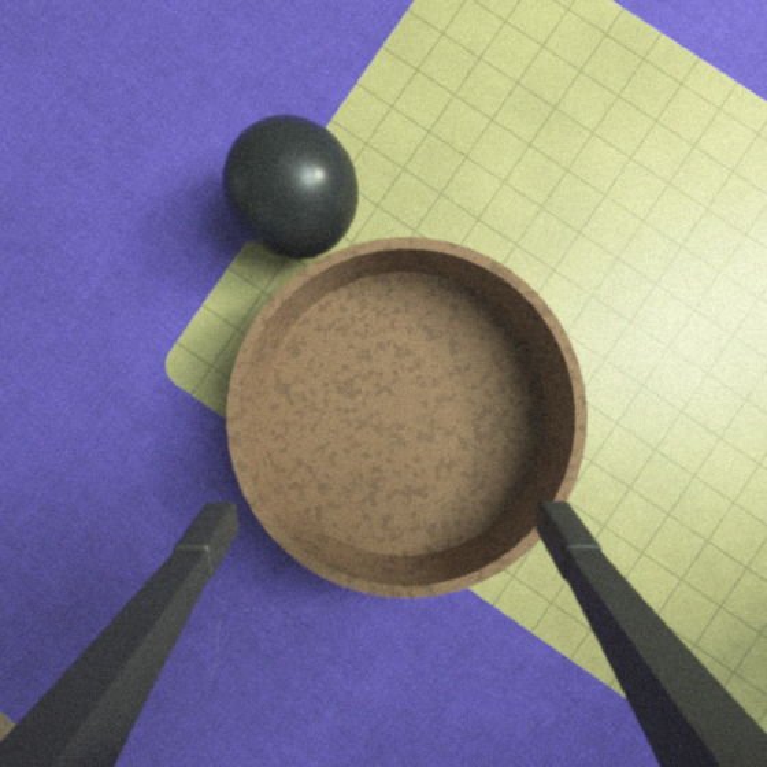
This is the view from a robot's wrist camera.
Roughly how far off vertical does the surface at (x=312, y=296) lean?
4 deg
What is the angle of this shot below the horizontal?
88 deg
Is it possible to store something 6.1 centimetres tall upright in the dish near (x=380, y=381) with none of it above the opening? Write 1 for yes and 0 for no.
0
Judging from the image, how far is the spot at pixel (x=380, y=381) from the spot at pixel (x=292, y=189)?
9.1 centimetres
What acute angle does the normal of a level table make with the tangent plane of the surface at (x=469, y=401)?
90 deg
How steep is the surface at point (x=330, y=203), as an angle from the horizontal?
53 deg
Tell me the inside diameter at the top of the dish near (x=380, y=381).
13.6 centimetres
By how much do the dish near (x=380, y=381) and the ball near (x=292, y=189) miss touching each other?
0.5 centimetres
